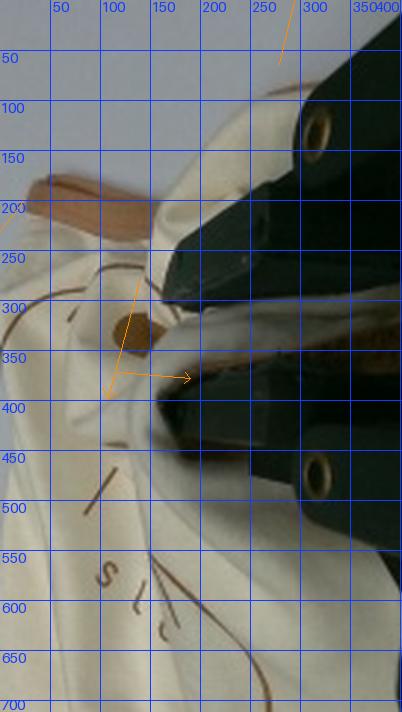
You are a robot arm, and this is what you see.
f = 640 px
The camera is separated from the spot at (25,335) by 18.9 cm.
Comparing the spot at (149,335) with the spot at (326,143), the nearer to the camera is the spot at (326,143).
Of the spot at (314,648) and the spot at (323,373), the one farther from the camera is the spot at (314,648).
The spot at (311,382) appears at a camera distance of 7.3 cm.
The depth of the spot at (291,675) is 11.8 cm.
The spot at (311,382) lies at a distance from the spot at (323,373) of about 0.2 cm.
